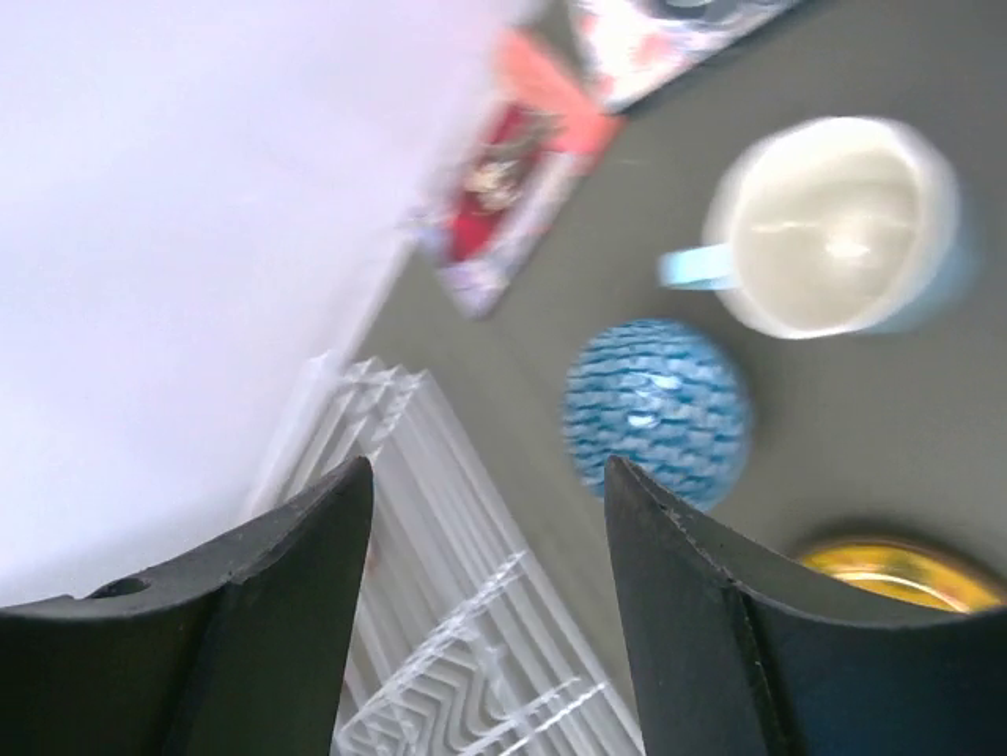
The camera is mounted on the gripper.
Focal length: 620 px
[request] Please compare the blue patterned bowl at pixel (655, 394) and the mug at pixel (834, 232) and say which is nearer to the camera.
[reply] Between the blue patterned bowl at pixel (655, 394) and the mug at pixel (834, 232), the one more in the foreground is the mug.
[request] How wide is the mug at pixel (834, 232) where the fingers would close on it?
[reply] The breadth of the mug at pixel (834, 232) is about 8.4 cm.
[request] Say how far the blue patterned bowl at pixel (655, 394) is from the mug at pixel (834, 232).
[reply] Taking depth into account, the blue patterned bowl at pixel (655, 394) and the mug at pixel (834, 232) are 12.7 cm apart.
